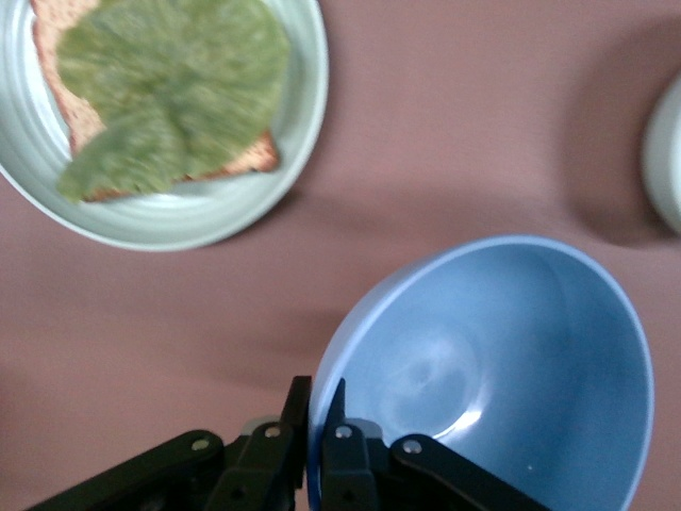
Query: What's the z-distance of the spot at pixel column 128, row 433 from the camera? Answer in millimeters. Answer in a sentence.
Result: In camera coordinates, the spot at pixel column 128, row 433 has a depth of 297mm.
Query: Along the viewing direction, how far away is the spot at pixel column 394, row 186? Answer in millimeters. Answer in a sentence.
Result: Looking through the camera, the spot at pixel column 394, row 186 is about 258mm away.
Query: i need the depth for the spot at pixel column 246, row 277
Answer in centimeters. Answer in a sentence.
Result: From the lens, the spot at pixel column 246, row 277 is about 27.0cm away.
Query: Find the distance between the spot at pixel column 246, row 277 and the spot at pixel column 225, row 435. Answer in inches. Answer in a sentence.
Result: Measured in 3D, the distance from the spot at pixel column 246, row 277 to the spot at pixel column 225, row 435 is 4.8in.
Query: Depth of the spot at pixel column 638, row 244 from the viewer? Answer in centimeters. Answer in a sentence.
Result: The z-distance from the camera to the spot at pixel column 638, row 244 is 26.7cm.
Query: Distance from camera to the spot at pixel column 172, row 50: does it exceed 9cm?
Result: Yes.
